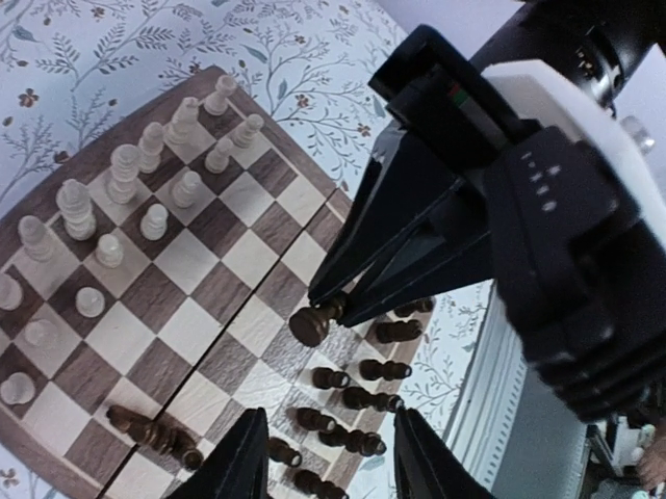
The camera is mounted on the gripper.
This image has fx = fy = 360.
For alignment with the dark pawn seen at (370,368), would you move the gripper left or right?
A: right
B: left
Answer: A
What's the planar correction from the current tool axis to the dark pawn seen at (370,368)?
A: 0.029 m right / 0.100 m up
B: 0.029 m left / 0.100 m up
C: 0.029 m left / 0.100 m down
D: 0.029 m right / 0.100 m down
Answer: D
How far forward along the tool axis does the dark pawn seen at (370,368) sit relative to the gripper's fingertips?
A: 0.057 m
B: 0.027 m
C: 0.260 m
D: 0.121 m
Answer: D
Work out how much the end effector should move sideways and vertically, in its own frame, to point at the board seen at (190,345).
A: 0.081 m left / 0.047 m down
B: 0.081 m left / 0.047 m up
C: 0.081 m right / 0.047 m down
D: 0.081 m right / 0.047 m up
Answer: A
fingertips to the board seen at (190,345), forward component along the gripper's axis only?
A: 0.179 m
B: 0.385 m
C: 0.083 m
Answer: C
